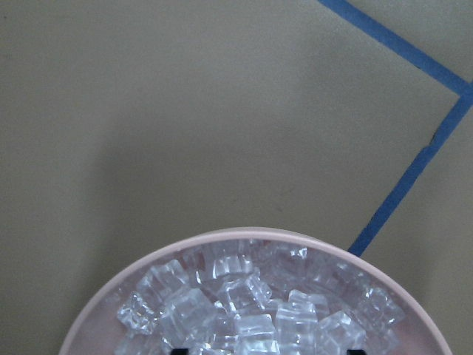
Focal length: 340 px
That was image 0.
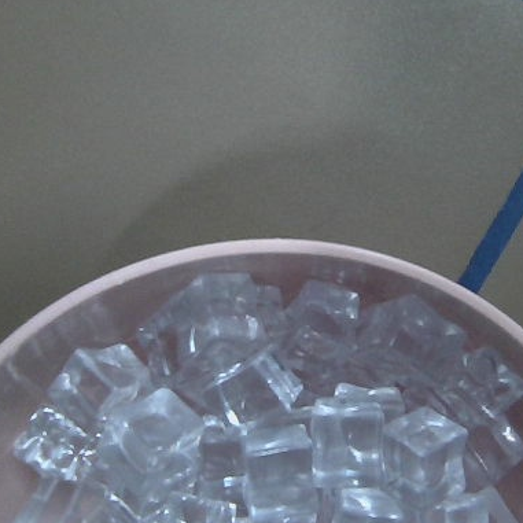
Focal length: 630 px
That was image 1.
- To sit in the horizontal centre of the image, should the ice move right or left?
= left
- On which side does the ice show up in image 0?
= left
